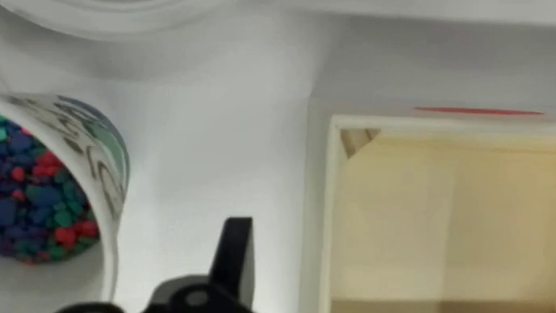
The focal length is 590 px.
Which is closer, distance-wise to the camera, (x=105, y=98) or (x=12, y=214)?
(x=12, y=214)

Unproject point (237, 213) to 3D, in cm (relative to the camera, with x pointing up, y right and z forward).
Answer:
(-2.6, -1.8, 26.7)

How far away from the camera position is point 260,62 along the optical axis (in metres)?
0.252

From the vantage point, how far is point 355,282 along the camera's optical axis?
0.912 ft

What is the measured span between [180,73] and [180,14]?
0.029 meters

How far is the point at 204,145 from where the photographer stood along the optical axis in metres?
0.258

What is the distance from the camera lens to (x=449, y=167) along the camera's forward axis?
268 millimetres

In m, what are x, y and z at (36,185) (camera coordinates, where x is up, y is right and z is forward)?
(-0.011, -0.090, 0.226)

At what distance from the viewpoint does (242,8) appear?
0.246 meters

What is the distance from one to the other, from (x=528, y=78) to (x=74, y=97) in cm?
19.7

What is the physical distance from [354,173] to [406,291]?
6.5 cm

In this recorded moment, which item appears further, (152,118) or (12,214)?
(152,118)

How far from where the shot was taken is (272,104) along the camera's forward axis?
0.256 m

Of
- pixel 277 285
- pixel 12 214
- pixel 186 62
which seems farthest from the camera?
pixel 277 285

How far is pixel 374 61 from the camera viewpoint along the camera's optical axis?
0.255 meters

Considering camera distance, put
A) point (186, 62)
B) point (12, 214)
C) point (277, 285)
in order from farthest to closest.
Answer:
point (277, 285)
point (186, 62)
point (12, 214)

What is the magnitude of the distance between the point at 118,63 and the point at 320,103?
0.086 meters

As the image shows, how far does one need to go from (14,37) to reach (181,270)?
0.397 ft

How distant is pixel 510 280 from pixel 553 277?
0.022 meters

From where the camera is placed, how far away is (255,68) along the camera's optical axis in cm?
25.2

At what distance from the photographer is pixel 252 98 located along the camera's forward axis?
10.04 inches

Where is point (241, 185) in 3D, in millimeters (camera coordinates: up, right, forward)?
(-13, -16, 264)
